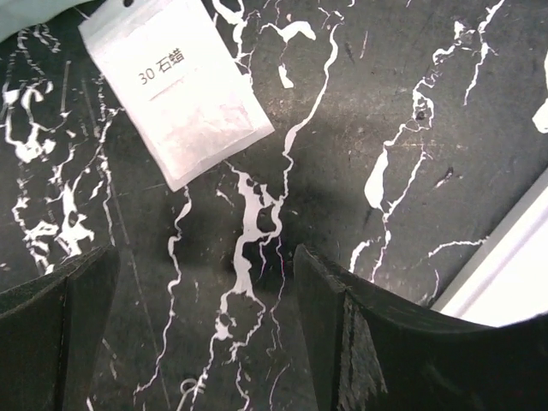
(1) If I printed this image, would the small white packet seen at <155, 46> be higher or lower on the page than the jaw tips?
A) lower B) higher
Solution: B
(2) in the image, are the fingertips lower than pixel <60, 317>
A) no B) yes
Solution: A
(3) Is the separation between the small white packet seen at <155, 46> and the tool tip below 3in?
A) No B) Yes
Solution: A
